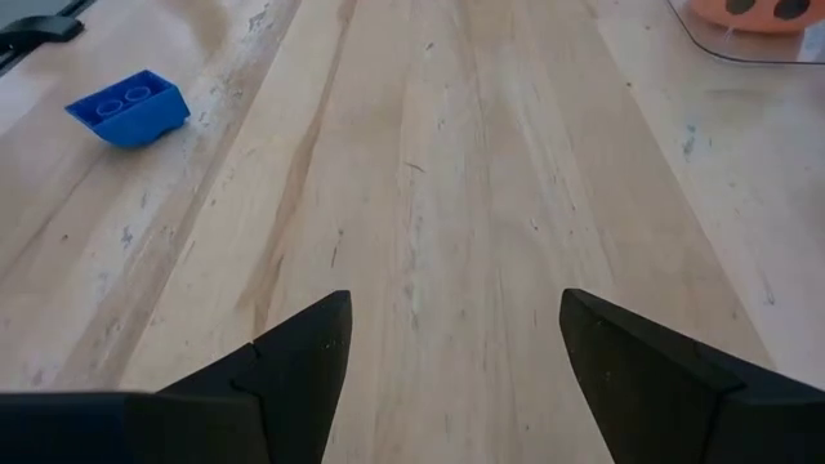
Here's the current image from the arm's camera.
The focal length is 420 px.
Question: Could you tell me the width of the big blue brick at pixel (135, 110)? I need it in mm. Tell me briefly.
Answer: It measures about 46 mm.

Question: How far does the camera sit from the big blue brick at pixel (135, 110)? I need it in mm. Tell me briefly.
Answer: 220 mm from the camera.

